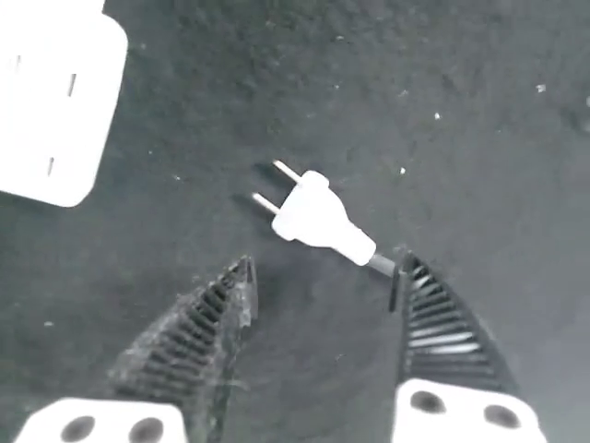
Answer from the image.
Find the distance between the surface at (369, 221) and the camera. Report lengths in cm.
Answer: ~16.0 cm
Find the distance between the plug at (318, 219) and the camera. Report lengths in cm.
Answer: ~15.0 cm
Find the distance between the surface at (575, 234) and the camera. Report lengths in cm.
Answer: ~19.4 cm
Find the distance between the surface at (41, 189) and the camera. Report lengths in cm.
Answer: ~11.6 cm
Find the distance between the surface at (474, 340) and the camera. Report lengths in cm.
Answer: ~9.1 cm
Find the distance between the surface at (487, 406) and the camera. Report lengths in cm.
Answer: ~7.4 cm
